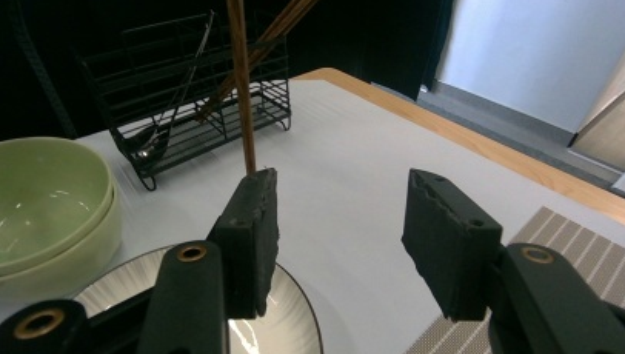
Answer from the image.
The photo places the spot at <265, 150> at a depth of 0.430 meters.
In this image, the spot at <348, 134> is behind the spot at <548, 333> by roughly 0.410 meters.
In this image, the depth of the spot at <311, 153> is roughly 0.426 meters.
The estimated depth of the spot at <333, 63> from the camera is 1.573 meters.
